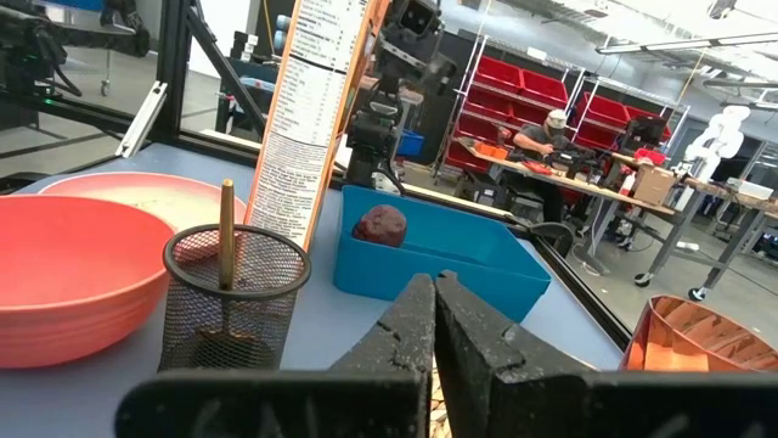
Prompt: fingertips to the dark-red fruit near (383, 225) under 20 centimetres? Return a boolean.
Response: false

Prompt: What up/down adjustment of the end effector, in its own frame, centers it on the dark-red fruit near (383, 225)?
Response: down 13.4 centimetres

